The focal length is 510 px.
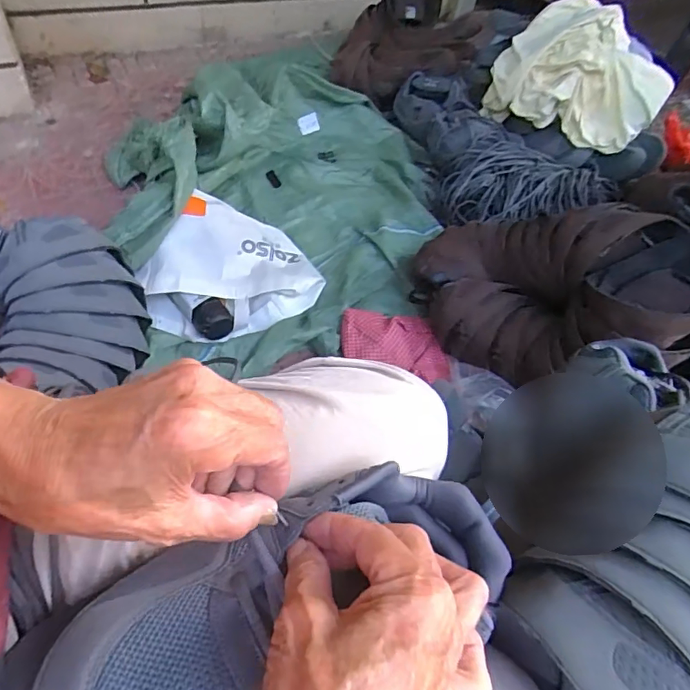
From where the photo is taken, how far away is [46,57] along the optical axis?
3.600ft

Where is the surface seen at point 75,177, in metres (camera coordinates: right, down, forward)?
(-0.535, -0.333, 0.978)

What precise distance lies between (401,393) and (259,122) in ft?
2.507

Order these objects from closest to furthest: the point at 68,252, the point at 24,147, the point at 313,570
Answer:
the point at 313,570
the point at 68,252
the point at 24,147

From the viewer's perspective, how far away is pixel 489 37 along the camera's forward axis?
1272 millimetres

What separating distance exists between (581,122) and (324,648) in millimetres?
1223

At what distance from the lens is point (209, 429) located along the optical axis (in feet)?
0.670

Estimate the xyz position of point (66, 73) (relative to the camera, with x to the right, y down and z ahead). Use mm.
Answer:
(-639, -621, 1122)

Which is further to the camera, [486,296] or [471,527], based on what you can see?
[486,296]

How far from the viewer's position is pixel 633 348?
0.482 metres

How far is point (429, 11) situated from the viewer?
4.215 ft

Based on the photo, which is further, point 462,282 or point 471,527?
point 462,282

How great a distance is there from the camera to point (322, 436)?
32.4 cm

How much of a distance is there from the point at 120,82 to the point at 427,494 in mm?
1201

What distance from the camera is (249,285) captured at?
33.30 inches

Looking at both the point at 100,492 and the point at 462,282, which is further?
the point at 462,282

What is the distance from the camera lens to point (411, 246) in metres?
1.009

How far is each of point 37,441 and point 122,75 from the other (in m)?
1.221

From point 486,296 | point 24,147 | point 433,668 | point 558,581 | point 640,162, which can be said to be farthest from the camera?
point 640,162

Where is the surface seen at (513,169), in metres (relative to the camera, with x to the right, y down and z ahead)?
(0.350, -0.366, 1.058)

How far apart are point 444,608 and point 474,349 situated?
649 millimetres

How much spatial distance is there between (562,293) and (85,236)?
71.5 cm

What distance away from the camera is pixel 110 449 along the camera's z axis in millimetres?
201
